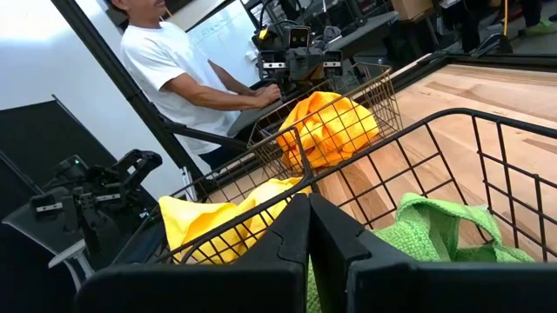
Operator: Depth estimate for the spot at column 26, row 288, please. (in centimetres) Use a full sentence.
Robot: The camera sees the spot at column 26, row 288 at a depth of 151.0 centimetres.
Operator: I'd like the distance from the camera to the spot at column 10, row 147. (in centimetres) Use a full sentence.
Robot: From where the picture was taken, the spot at column 10, row 147 is about 194.0 centimetres away.
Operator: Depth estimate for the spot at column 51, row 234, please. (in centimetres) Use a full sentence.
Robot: From the viewpoint of this photo, the spot at column 51, row 234 is 160.9 centimetres away.
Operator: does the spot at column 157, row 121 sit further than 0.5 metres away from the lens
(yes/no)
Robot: Yes.
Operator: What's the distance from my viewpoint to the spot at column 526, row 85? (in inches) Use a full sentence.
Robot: Seen from the camera, the spot at column 526, row 85 lies at a depth of 17.6 inches.
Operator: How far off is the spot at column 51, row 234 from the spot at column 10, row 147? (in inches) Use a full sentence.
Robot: Measured point to point, the spot at column 10, row 147 and the spot at column 51, row 234 are 32.4 inches apart.
